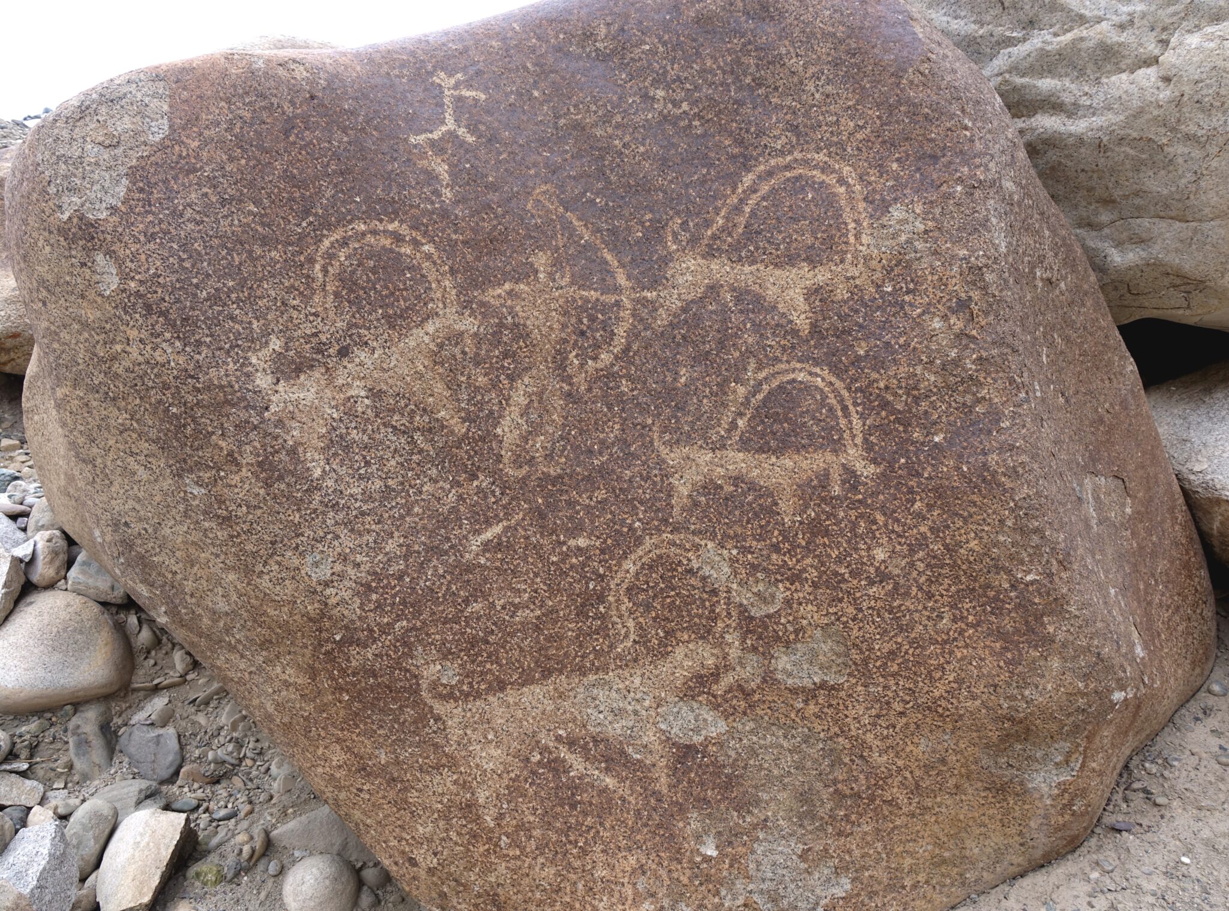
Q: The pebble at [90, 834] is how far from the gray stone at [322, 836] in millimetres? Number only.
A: 211
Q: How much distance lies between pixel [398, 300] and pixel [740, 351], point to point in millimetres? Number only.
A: 282
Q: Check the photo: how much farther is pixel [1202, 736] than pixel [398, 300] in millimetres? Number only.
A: 156
